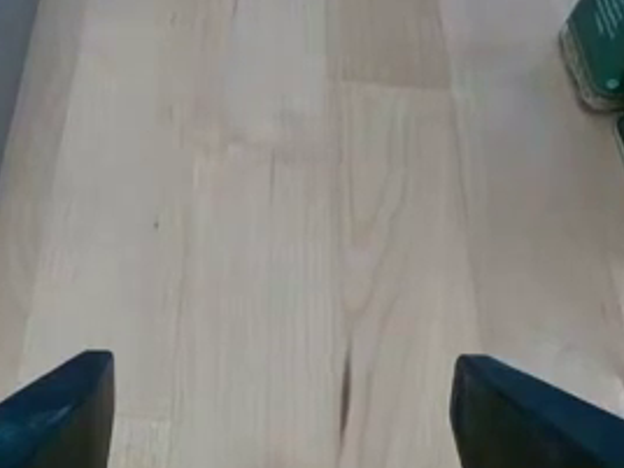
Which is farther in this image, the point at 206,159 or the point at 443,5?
the point at 443,5

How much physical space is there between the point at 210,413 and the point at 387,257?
8.1cm

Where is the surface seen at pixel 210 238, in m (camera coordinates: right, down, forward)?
(-0.035, 0.002, 0.251)

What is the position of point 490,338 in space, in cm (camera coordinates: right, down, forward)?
(5.6, 3.4, 25.2)

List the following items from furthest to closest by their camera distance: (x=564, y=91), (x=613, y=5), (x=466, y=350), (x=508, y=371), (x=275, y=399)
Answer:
(x=564, y=91)
(x=613, y=5)
(x=466, y=350)
(x=275, y=399)
(x=508, y=371)

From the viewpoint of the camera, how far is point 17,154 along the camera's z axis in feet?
0.834

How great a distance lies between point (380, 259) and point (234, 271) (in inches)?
1.96

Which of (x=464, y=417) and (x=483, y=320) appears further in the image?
(x=483, y=320)

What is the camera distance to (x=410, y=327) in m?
0.248

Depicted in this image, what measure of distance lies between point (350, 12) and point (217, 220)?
11.5 cm

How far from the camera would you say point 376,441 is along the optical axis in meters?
0.227

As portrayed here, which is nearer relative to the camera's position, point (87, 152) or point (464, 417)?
point (464, 417)

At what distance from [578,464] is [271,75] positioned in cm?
23.5

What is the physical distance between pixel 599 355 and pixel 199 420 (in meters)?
0.130

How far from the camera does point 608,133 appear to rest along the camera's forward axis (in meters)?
0.306

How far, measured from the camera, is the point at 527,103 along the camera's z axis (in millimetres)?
307

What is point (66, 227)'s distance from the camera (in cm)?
24.3

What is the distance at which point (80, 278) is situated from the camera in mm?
235

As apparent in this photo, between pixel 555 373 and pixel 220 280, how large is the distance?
110 millimetres

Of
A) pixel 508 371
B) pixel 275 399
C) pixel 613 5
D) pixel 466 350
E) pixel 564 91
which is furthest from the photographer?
pixel 564 91

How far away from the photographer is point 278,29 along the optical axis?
30.5 cm

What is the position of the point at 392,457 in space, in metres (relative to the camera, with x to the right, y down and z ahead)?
(0.023, 0.066, 0.225)

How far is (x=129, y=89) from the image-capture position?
0.277 meters
